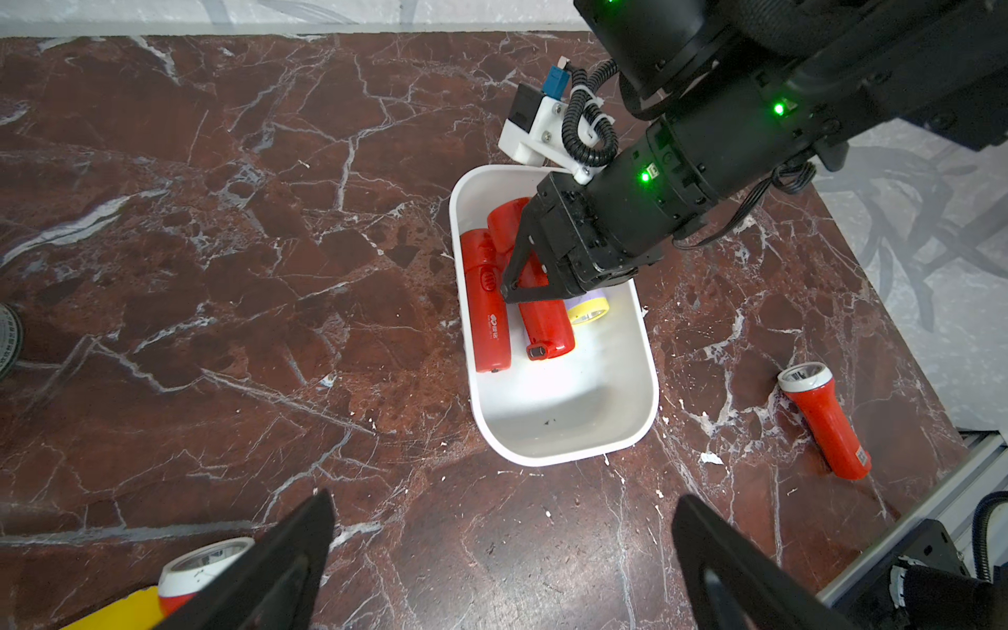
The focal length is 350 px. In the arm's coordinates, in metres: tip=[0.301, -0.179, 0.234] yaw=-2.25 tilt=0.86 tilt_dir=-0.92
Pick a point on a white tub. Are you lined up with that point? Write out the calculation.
White tub: at (572, 408)
Spot straight below the gripper: (430, 473)
Error right in the image ≈ 0.132 m
Error up in the image ≈ 0.054 m
Image right, in the arm's axes = (cos(yaw), sin(yaw)) = (cos(-2.25), sin(-2.25)) = (-0.628, -0.778)
Image up, in the arm's axes = (-sin(yaw), cos(yaw)) = (0.778, -0.628)
Move = error right × image right + error up × image up = 0.132 × (-0.628, -0.778) + 0.054 × (0.778, -0.628) = (-0.041, -0.137) m
Target = tip + move = (0.301, -0.179) + (-0.041, -0.137) = (0.260, -0.316) m
Distance to move = √((-0.041)² + (-0.137)²) = 0.143 m
Lined up (within 0.02 m)? 0.143 ≥ 0.02, so no
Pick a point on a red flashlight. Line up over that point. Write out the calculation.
Red flashlight: at (806, 381)
Spot straight below the gripper: (430, 473)
Error right in the image ≈ 0.396 m
Error up in the image ≈ 0.084 m
Image right, in the arm's axes = (cos(yaw), sin(yaw)) = (cos(-2.25), sin(-2.25)) = (-0.628, -0.778)
Image up, in the arm's axes = (-sin(yaw), cos(yaw)) = (0.778, -0.628)
Move = error right × image right + error up × image up = 0.396 × (-0.628, -0.778) + 0.084 × (0.778, -0.628) = (-0.183, -0.361) m
Target = tip + move = (0.301, -0.179) + (-0.183, -0.361) = (0.118, -0.540) m
Distance to move = √((-0.183)² + (-0.361)²) = 0.405 m
Lined up to begin with (within 0.02 m)? 0.405 ≥ 0.02, so no
